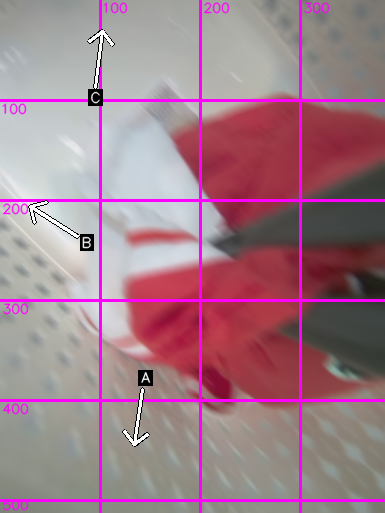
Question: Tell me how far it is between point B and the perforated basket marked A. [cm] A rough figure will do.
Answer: That's roughly 14 centimeters.

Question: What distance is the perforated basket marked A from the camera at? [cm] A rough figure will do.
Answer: It's roughly 10 centimeters from the lens.

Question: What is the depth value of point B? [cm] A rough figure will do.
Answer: Looks like 15 centimeters.

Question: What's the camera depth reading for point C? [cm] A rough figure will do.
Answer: About 15 centimeters.

